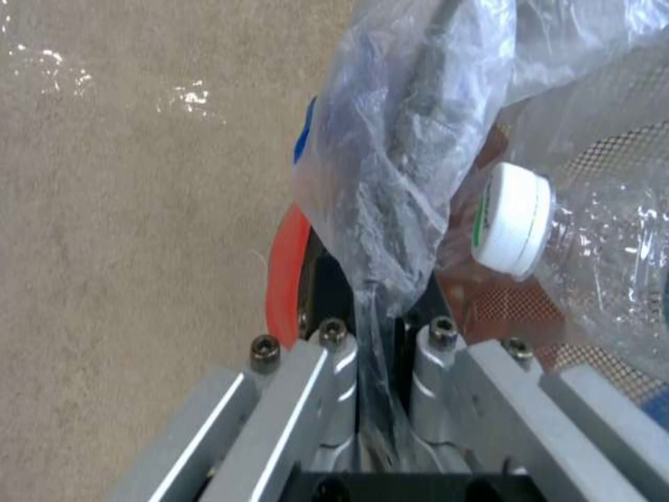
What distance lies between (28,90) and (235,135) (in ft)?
0.798

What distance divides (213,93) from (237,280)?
19.8cm

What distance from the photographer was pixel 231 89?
0.475 metres

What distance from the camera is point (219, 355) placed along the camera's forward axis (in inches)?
16.92

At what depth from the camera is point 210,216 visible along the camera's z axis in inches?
17.62

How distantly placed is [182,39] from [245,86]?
0.095 meters

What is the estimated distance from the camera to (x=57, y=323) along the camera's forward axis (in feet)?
1.273

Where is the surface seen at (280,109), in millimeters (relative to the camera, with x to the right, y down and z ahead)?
(-78, -154, 491)

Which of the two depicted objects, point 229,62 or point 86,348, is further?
point 229,62

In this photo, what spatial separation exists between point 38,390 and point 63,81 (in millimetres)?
279

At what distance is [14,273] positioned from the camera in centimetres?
38.3

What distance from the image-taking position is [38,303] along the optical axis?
385 mm

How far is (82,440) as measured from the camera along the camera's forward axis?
1.249 feet

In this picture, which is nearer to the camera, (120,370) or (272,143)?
(120,370)

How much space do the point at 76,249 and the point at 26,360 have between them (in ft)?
0.337

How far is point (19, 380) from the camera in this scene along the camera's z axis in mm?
372

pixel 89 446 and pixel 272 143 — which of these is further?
pixel 272 143

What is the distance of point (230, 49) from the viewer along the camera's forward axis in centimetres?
48.2

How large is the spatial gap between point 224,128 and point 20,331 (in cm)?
29.3

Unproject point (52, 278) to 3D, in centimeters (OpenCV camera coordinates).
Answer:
(-32.9, 2.4, 39.2)

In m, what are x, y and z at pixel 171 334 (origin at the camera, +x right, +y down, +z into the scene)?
(-0.201, 0.077, 0.418)
